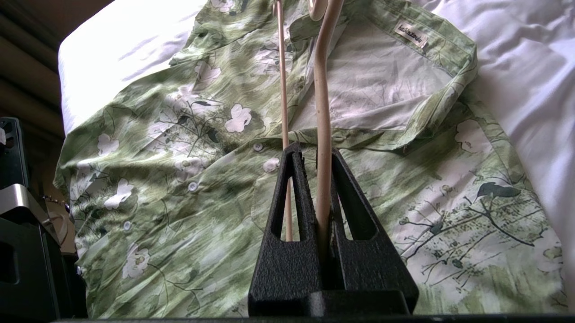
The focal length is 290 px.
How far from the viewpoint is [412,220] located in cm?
29.7

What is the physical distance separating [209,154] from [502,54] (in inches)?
15.60

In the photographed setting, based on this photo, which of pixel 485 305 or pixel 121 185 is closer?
pixel 485 305

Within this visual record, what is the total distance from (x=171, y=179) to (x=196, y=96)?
0.467ft

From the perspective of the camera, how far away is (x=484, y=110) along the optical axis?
31.4 cm

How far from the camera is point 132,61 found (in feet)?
1.806

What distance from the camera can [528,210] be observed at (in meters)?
0.250

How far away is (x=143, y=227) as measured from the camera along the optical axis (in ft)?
1.255

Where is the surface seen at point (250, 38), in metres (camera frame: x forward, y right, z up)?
(0.491, -0.066, 0.211)

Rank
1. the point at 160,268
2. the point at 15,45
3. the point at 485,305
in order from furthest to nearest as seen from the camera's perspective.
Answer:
1. the point at 15,45
2. the point at 160,268
3. the point at 485,305

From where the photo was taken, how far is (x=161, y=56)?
54.4 cm

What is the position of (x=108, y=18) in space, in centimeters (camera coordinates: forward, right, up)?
(62.6, -39.5, 31.5)

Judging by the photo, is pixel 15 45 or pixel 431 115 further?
pixel 15 45

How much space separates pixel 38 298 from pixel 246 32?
0.506 meters

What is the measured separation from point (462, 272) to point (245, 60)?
16.37 inches

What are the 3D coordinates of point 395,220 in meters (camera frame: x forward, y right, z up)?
(0.303, 0.112, -0.061)

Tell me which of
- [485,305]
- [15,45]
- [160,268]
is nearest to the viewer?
[485,305]

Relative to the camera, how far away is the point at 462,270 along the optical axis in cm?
25.9

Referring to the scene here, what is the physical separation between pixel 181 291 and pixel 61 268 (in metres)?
0.280

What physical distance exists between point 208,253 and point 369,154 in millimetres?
229

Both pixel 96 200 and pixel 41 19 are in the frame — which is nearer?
pixel 96 200

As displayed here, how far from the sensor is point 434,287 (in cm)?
25.9

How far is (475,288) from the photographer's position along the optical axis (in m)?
0.253
